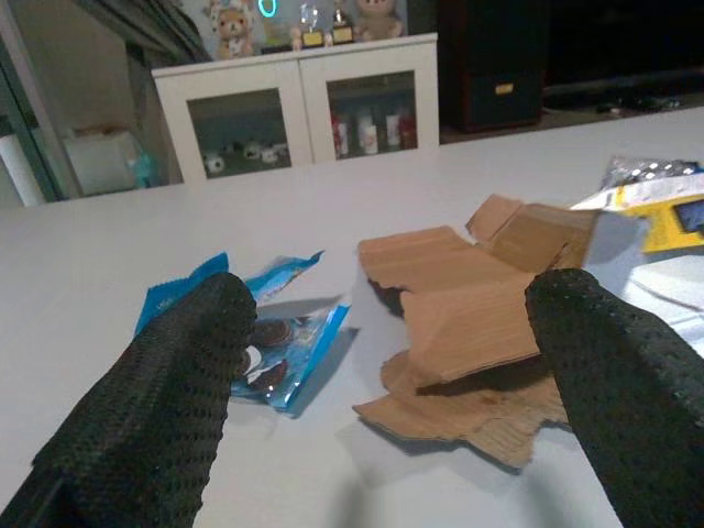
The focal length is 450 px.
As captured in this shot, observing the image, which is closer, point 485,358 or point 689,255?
point 485,358

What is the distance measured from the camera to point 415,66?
1148 mm

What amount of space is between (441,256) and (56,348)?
0.297 metres

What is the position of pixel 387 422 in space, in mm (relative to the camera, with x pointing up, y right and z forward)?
(-75, 14, 212)

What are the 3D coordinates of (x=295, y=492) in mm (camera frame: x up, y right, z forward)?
(-101, -28, 197)

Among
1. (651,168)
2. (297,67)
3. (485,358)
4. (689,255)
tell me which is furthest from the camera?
(297,67)

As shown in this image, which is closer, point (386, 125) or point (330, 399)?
point (330, 399)

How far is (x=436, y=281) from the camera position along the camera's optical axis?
0.968 feet

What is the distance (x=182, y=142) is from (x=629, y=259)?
45.31 inches

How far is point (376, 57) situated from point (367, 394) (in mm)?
1060

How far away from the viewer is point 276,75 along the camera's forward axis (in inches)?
43.66

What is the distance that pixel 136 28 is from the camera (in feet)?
4.224

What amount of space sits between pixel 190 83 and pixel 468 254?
0.987 metres

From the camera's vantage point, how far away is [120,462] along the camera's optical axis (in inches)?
2.18

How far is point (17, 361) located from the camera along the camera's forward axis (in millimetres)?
313

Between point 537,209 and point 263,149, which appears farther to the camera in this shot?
point 263,149

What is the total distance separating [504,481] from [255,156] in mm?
1171

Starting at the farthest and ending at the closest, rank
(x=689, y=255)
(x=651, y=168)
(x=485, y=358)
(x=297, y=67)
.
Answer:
1. (x=297, y=67)
2. (x=651, y=168)
3. (x=689, y=255)
4. (x=485, y=358)

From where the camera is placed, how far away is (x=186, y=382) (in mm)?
70

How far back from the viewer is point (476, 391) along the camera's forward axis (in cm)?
22.7

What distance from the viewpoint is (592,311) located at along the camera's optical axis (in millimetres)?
76

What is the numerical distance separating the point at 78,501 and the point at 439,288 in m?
0.235

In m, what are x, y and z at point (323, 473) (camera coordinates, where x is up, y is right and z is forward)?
(-0.096, -0.015, 0.205)
